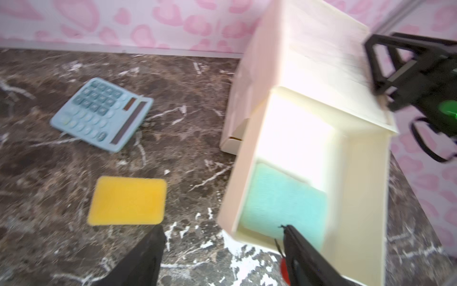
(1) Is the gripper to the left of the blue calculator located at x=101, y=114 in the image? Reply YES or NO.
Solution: NO.
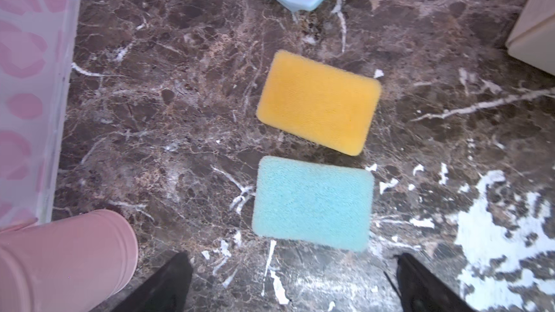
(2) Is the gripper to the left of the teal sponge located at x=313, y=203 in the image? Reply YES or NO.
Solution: YES.
